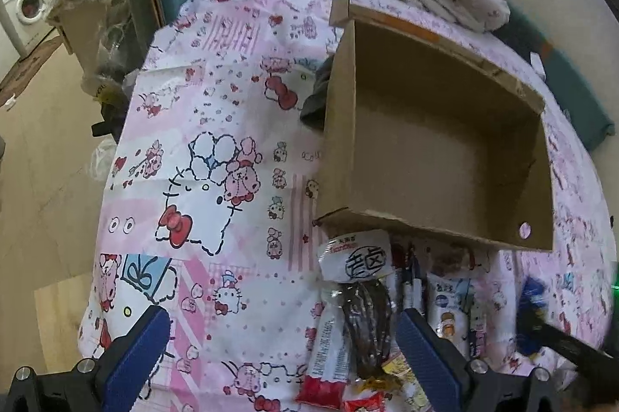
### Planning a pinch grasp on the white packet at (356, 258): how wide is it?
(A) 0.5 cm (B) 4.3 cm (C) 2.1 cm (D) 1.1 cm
B

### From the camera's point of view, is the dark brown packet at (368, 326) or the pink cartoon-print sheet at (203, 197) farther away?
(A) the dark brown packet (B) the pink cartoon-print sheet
B

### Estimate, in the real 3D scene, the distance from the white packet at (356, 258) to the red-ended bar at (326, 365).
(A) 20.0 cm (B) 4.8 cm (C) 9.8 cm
C

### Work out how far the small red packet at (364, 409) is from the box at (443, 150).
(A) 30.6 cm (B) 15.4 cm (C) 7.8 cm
A

